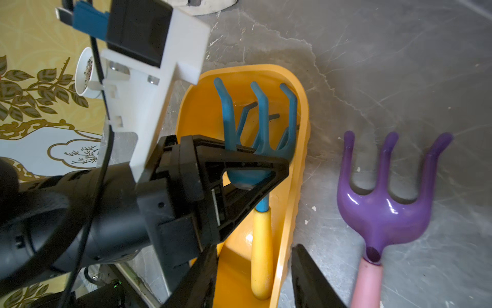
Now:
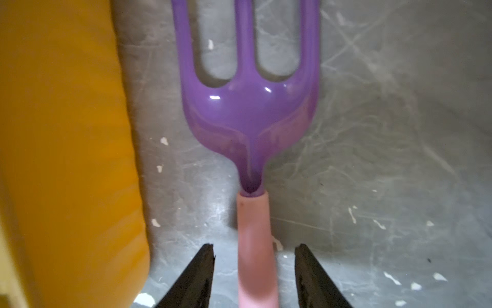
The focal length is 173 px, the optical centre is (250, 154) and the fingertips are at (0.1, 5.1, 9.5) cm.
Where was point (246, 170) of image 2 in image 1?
[369, 246]
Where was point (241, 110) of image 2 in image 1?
[374, 211]
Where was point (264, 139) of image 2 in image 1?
[386, 232]
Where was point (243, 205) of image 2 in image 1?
[366, 267]
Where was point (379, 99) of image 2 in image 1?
[479, 235]
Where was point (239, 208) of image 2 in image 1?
[362, 268]
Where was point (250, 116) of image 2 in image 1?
[379, 217]
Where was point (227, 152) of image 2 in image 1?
[360, 231]
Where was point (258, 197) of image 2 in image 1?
[376, 266]
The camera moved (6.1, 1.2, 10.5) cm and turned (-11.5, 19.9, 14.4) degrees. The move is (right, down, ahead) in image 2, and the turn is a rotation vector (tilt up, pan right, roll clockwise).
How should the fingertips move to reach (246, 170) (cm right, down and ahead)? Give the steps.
Same point in image 1: (369, 246)
Lens distortion: small
Without the rotation = (369, 246) rotated by (11.5, -19.9, -14.4) degrees = (302, 177)
Disparity in x = 302 − 246 = 56 px
Pixels from centre = 302 − 250 = 52 px
Depth = (focal length × move right − pixels from centre × move ahead) ÷ disparity = (173 × 6.1 − 52 × 10.5) ÷ 56 = (1055.3 − 546) ÷ 56 = 509.3 ÷ 56 = 9.1 cm
Right of the camera = (x − centre x) × depth ÷ focal length = (246 − 250) × 9.1 ÷ 173 = -0.2 cm
Down from the camera = (y − centre y) × depth ÷ focal length = (170 − 154) × 9.1 ÷ 173 = 0.8 cm
From the fingertips = (right, down, depth) − fingertips = (-0.2, 0.8, 9.1) − (0.1, 5.1, 9.5) = (-0.3, -4.3, -0.4) cm
If I closed now, would that point be between the fingertips? no
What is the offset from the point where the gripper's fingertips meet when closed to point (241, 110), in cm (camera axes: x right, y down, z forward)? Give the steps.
Same point in image 1: (374, 211)
Lens distortion: small
Without the rotation = (374, 211) rotated by (11.5, -19.9, -14.4) degrees = (301, 149)
Disparity in x = 301 − 241 = 60 px
Pixels from centre = 301 − 250 = 51 px
Depth = (focal length × move right − pixels from centre × move ahead) ÷ disparity = (173 × 6.1 − 51 × 10.5) ÷ 60 = (1055.3 − 535.5) ÷ 60 = 519.8 ÷ 60 = 8.7 cm
Right of the camera = (x − centre x) × depth ÷ focal length = (241 − 250) × 8.7 ÷ 173 = -0.5 cm
Down from the camera = (y − centre y) × depth ÷ focal length = (110 − 154) × 8.7 ÷ 173 = -2.2 cm
From the fingertips = (right, down, depth) − fingertips = (-0.5, -2.2, 8.7) − (0.1, 5.1, 9.5) = (-0.6, -7.3, -0.8) cm
If I closed now, would that point be between the fingertips? no
